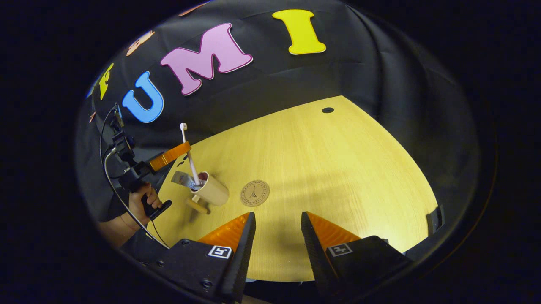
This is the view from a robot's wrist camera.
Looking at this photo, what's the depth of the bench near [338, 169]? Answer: 0.300 m.
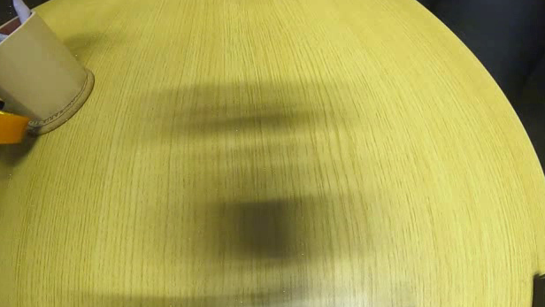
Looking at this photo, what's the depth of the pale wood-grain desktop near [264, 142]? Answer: 0.190 m.
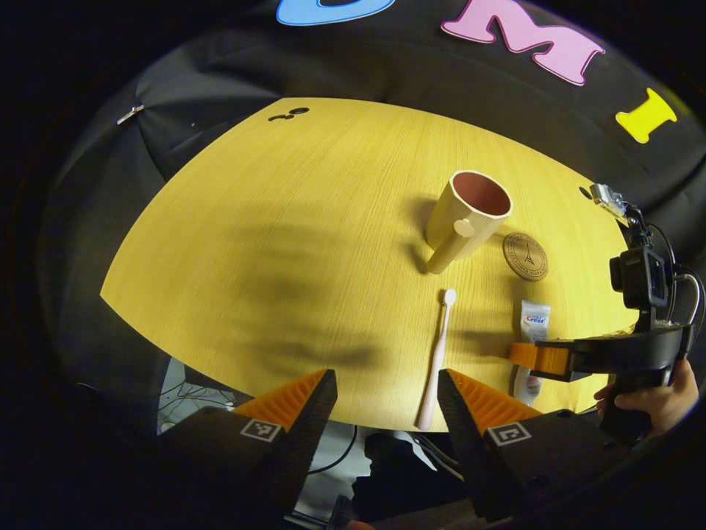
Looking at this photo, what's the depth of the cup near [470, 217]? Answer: 0.204 m.
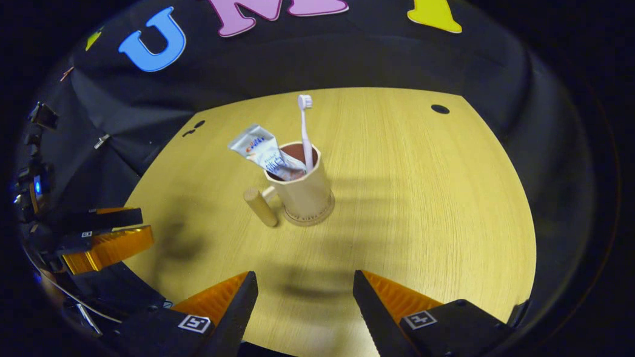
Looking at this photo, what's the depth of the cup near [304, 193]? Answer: 0.246 m.
